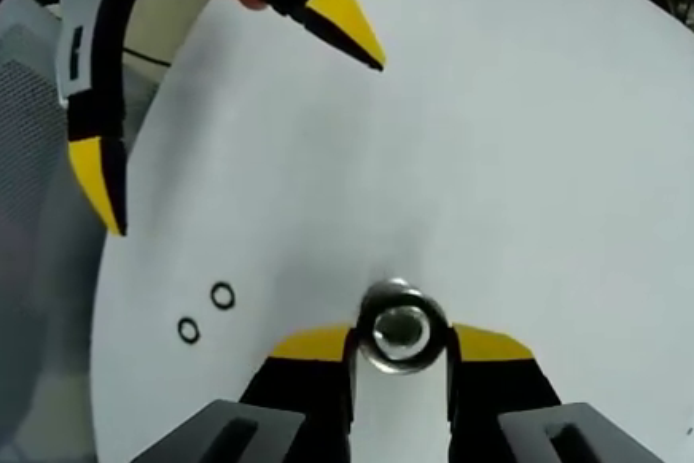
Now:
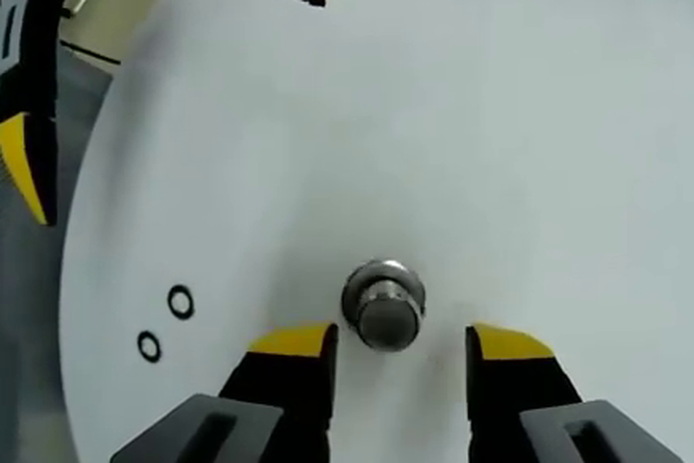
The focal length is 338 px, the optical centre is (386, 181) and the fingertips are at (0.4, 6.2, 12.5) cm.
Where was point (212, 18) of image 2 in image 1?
[260, 46]
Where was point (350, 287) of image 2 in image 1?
[371, 299]
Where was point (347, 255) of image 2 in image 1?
[365, 266]
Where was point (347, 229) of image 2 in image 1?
[368, 247]
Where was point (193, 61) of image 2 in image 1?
[242, 85]
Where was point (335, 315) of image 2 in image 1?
[352, 314]
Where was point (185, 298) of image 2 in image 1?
[227, 293]
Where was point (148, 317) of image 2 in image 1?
[190, 305]
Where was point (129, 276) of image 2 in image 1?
[173, 269]
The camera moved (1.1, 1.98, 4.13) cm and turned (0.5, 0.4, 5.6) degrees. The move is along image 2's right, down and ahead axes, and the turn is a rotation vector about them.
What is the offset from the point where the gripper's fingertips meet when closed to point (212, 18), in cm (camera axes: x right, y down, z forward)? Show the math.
In image 1: (260, 46)
Lens distortion: too large to triangulate
Depth by eye ~ 19.0 cm
Right of the camera ~ -11.9 cm
Down from the camera ~ -11.2 cm
Offset = (right, down, depth) - fingertips = (-11.9, -11.2, 19.0) - (0.4, 6.2, 12.5) = (-12.3, -17.4, 6.5) cm
If I closed now, would that point be between the fingertips? no
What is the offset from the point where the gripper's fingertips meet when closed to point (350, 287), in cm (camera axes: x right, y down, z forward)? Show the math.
In image 1: (371, 299)
Lens distortion: small
Without the rotation = (371, 299) rotated by (-0.5, -0.4, -5.6) degrees = (380, 303)
Parallax in x = 380 - 350 = 30 px
Pixels from centre = 380 - 386 = -6 px
Depth = (focal length * move right - pixels from centre * move ahead) / parallax = (338 * 1.1 - (-6) * 4.13) / 30 = (371.8 - (-24.78)) / 30 = 396.58 / 30 = 13.2 cm
Right of the camera ~ -1.5 cm
Down from the camera ~ 4.3 cm
Offset = (right, down, depth) - fingertips = (-1.5, 4.3, 13.2) - (0.4, 6.2, 12.5) = (-1.9, -1.9, 0.7) cm
If I closed now, would that point be between the fingertips? no
